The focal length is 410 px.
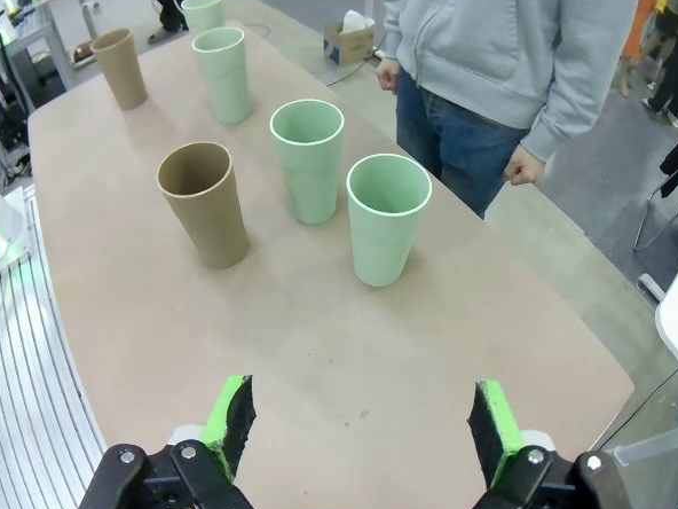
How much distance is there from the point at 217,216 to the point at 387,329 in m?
0.24

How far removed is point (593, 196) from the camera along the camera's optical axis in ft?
5.99

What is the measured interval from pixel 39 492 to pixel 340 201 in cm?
70.3

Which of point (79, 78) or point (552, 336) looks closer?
point (552, 336)

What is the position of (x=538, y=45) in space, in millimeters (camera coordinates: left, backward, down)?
(-331, -564, -347)

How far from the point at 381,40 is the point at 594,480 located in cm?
290.5

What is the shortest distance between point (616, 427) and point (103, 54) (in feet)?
6.17

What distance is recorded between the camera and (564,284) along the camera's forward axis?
1540 millimetres

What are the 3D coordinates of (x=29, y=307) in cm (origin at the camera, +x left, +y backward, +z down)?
(62.3, -65.8, 10.5)

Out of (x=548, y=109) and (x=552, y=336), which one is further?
(x=548, y=109)

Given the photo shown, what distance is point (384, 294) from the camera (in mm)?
524

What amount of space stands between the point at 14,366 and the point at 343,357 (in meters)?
0.64

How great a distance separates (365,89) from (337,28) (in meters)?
0.49

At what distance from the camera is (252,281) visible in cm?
53.3

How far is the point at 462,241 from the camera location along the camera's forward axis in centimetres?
57.1

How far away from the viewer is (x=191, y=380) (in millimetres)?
458

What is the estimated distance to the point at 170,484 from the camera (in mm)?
82

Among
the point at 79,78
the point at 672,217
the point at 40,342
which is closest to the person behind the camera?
the point at 40,342

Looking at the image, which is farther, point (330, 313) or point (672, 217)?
point (672, 217)

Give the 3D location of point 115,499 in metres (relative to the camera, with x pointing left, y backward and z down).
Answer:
(0.048, -0.067, 0.052)

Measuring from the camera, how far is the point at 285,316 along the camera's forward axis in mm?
506

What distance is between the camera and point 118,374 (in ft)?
1.50

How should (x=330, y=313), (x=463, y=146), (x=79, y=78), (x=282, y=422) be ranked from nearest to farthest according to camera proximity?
(x=282, y=422)
(x=330, y=313)
(x=463, y=146)
(x=79, y=78)
